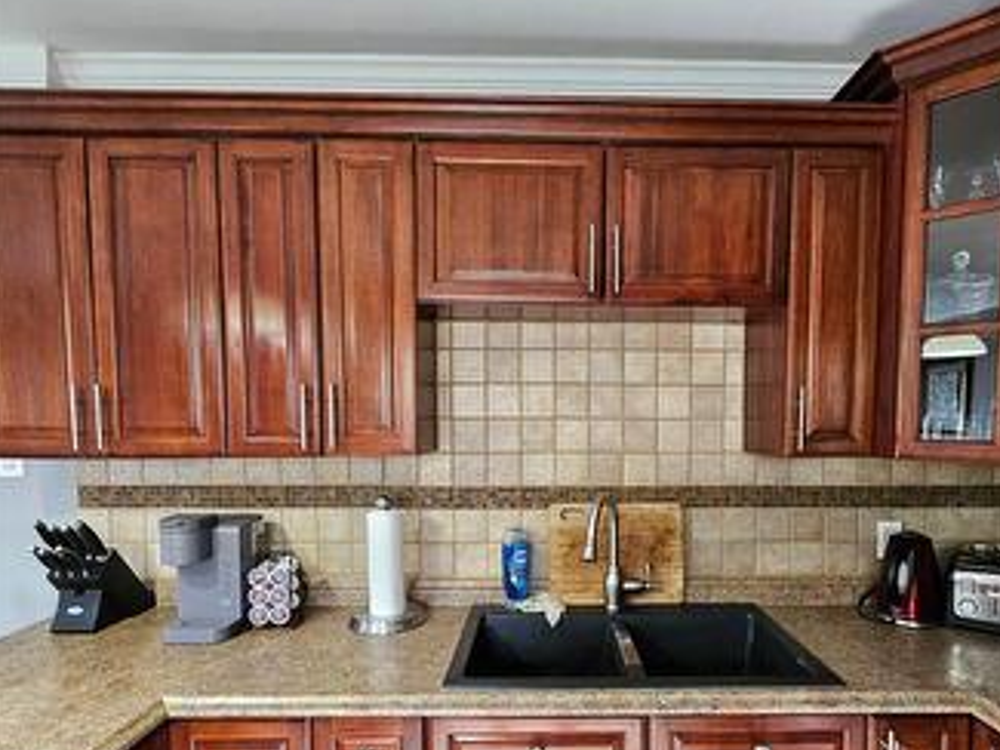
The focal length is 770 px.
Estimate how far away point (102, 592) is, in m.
2.110
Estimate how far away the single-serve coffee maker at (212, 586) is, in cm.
202.5
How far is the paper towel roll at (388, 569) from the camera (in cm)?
210.9
